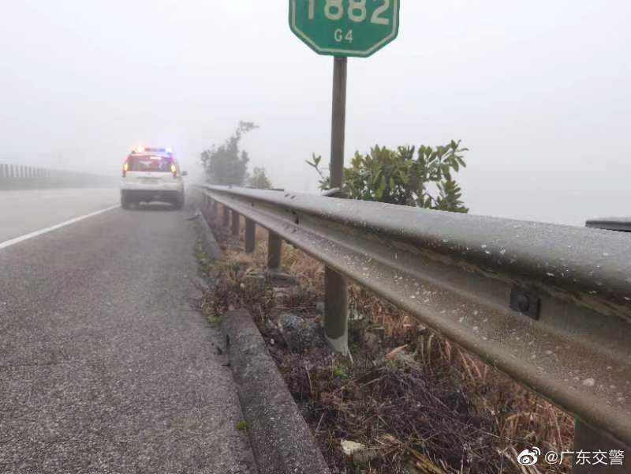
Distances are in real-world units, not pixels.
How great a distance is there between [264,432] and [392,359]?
1010mm

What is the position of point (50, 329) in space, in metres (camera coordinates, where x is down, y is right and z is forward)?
(0.59, -1.71, 2.96)

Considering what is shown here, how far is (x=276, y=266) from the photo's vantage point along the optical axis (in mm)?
4598

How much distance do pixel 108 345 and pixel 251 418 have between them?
1.27 meters

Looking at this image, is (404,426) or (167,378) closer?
(404,426)

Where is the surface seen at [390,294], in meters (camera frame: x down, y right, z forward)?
(0.19, 0.25, 1.56)

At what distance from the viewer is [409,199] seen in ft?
15.3

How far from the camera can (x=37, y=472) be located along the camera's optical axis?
5.20 feet

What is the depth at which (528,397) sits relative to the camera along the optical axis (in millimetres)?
2430

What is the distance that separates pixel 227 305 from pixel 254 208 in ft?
4.90

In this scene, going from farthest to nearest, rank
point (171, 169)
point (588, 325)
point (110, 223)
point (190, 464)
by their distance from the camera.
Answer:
1. point (171, 169)
2. point (110, 223)
3. point (190, 464)
4. point (588, 325)

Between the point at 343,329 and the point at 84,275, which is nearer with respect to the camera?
the point at 343,329

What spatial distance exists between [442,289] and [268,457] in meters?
0.89

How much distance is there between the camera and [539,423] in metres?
2.08

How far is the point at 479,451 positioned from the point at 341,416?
559mm

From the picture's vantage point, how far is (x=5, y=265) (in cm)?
478

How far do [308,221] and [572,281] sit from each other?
1.91 metres

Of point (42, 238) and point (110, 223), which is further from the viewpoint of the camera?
point (110, 223)

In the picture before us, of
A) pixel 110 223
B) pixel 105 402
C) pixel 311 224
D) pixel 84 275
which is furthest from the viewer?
pixel 110 223

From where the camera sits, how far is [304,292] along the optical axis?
3721 millimetres

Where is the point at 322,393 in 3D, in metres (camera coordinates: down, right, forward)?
(0.70, 0.03, 2.08)

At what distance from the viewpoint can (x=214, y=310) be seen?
11.2ft

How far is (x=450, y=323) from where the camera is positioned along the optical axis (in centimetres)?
122
